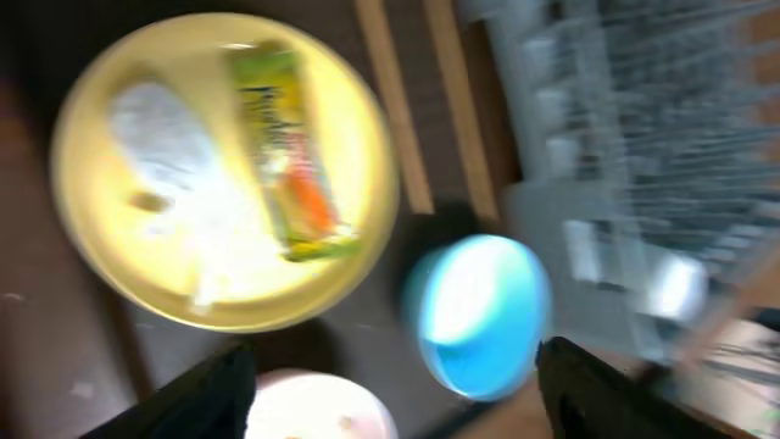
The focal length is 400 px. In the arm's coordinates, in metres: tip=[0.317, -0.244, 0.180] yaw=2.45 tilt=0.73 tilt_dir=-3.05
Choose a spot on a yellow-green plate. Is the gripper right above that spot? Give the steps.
Yellow-green plate: at (277, 292)
Going straight down, the gripper lands at: (237, 280)
Offset right in the picture: about 0.024 m
Offset up in the picture: about -0.009 m
Picture right, in the arm's axes = (cos(yaw), sin(yaw)) = (cos(2.45), sin(2.45)) = (-0.770, 0.638)
Picture up, in the arm's axes = (-sin(yaw), cos(yaw)) = (-0.638, -0.770)
Move = offset right * picture right + offset up * picture up = 0.024 * (-0.770, 0.638) + (-0.009) * (-0.638, -0.770) = (-0.013, 0.022) m
New position = tip + move = (0.317, -0.244) + (-0.013, 0.022) = (0.304, -0.222) m
Length of the move = sqrt((-0.013)^2 + 0.022^2) = 0.026 m
Lined up (within 0.02 m)? 0.026 >= 0.02, so no
